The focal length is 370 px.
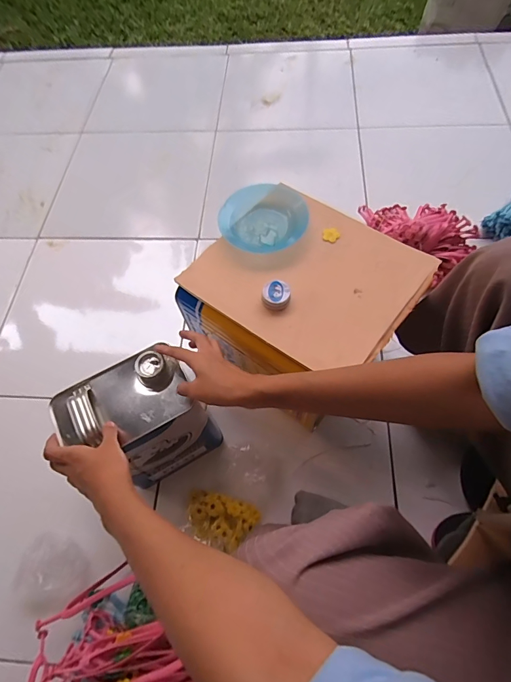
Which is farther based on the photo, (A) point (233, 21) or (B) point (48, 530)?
(A) point (233, 21)

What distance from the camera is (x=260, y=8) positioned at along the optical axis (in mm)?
1648

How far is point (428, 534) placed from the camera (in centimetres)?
58.4

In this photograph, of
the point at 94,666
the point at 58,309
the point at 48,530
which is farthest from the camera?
the point at 58,309

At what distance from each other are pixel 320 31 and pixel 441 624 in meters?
2.10

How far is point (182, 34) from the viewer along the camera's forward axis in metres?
1.66

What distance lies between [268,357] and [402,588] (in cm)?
28.6

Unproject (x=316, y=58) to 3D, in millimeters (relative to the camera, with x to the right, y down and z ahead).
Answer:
(184, -857, 1138)

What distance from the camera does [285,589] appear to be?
25.9 centimetres

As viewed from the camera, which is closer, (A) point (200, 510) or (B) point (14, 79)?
(A) point (200, 510)

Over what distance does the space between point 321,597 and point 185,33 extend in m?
2.11

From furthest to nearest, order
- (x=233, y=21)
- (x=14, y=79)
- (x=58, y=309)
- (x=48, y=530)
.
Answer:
(x=233, y=21)
(x=14, y=79)
(x=58, y=309)
(x=48, y=530)

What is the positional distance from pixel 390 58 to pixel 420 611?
1.37 meters

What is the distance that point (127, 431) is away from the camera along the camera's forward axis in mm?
475

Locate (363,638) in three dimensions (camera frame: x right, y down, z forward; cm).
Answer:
(7.4, 20.4, 25.7)

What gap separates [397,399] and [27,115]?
4.409ft

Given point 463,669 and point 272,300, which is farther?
point 272,300

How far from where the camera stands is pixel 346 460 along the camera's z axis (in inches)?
25.15

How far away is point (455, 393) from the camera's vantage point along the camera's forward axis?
1.043ft

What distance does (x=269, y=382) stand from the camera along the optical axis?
385 millimetres

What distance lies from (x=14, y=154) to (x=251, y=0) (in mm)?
1422

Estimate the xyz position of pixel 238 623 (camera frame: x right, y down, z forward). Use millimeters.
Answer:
(-10, 167, 221)

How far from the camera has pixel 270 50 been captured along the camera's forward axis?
3.802ft
